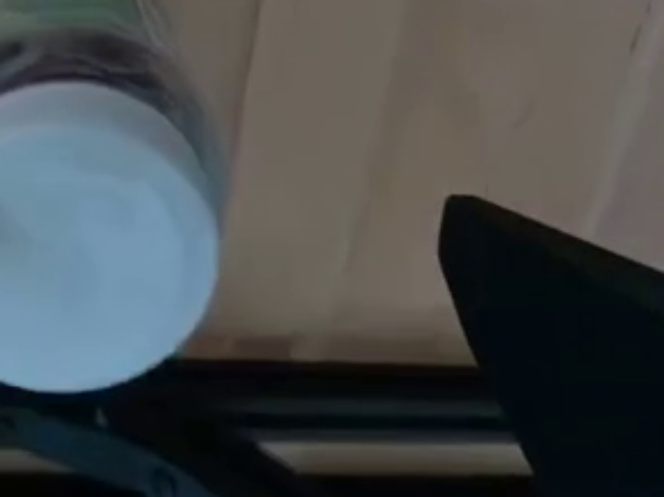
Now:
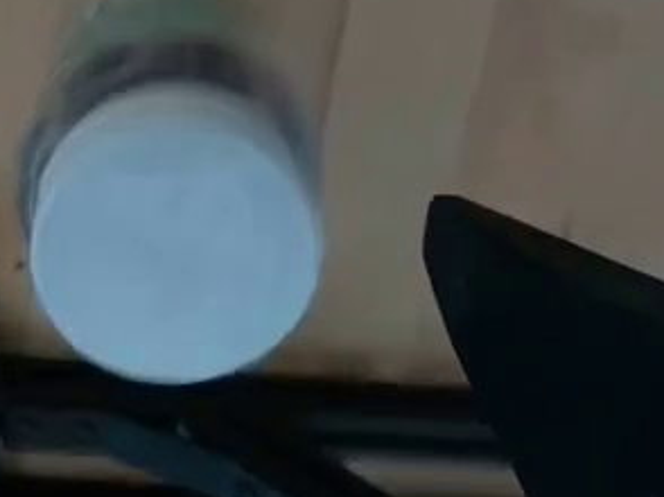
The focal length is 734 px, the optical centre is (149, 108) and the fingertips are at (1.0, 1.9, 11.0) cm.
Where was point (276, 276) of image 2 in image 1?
[171, 278]
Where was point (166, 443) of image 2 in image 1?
[85, 436]
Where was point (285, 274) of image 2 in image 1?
[180, 281]
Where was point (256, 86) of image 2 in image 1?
[155, 78]
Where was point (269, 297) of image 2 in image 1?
[162, 306]
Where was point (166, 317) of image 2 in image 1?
[58, 321]
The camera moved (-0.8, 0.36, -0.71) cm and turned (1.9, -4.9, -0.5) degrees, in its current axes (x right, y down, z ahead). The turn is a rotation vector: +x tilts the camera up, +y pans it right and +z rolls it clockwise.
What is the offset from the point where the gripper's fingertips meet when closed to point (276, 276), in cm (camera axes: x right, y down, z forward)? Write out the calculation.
Same point in image 1: (171, 278)
Lens distortion: small
Corrected for the turn = (171, 278) rotated by (-1.9, 4.9, 0.5) degrees = (233, 305)
Disparity in x = 233 - 276 = -43 px
Pixels from centre = 233 - 149 = 84 px
Depth = (focal length · move right - pixels from centre · move ahead) / disparity = (734 · (-0.8) - 84 · (-0.71)) / (-43) = (-587.2 - (-59.64)) / (-43) = -527.56 / (-43) = 12.3 cm
Right of the camera = (x - centre x) · depth / focal length = (276 - 149) · 12.3 / 734 = 2.1 cm
Down from the camera = (y - centre y) · depth / focal length = (276 - 108) · 12.3 / 734 = 2.8 cm
From the fingertips = (right, down, depth) - fingertips = (2.1, 2.8, 12.3) - (1.0, 1.9, 11.0) = (1.1, 0.9, 1.3) cm
Between the fingers? maybe
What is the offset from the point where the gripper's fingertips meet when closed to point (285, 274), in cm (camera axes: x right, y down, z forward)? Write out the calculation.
Same point in image 1: (180, 281)
Lens distortion: small
Corrected for the turn = (180, 281) rotated by (-1.9, 4.9, 0.5) degrees = (242, 309)
Disparity in x = 242 - 285 = -43 px
Pixels from centre = 242 - 149 = 93 px
Depth = (focal length · move right - pixels from centre · move ahead) / disparity = (734 · (-0.8) - 93 · (-0.71)) / (-43) = (-587.2 - (-66.03)) / (-43) = -521.17 / (-43) = 12.1 cm
Right of the camera = (x - centre x) · depth / focal length = (285 - 149) · 12.1 / 734 = 2.2 cm
Down from the camera = (y - centre y) · depth / focal length = (274 - 108) · 12.1 / 734 = 2.7 cm
From the fingertips = (right, down, depth) - fingertips = (2.2, 2.7, 12.1) - (1.0, 1.9, 11.0) = (1.2, 0.8, 1.1) cm
Between the fingers? maybe
